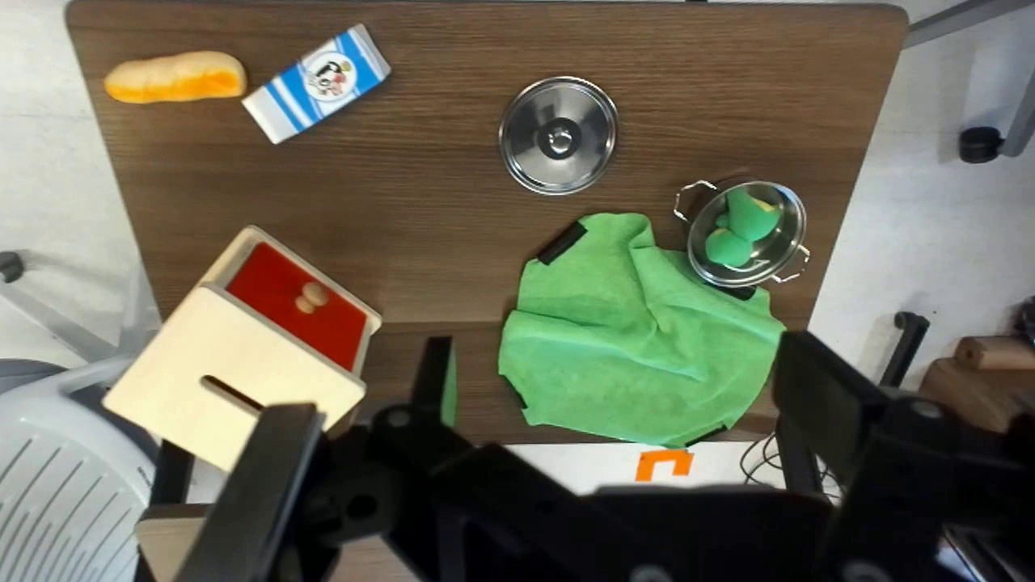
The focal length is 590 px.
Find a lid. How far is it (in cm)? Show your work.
Position in the image: (559, 128)
Endpoints: (558, 77), (558, 194)
Apparent span = 194 - 77 = 117 px
Physical span: about 9.5 cm
Depth = focal length * physical span / apparent span = 590 * 9.5 / 117 = 47.9 cm
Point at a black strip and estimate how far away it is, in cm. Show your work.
Position in the image: (562, 243)
Endpoints: (541, 261), (582, 226)
Apparent span = sqrt((582 - 541)^2 + (261 - 226)^2) = 54 px
Physical span: about 4.8 cm
Depth = focal length * physical span / apparent span = 590 * 4.8 / 54 = 52.4 cm
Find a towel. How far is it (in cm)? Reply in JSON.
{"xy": [637, 354], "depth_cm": 58.8}
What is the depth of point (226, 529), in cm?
8.5
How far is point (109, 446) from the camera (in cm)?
84.7
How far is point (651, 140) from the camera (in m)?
0.497
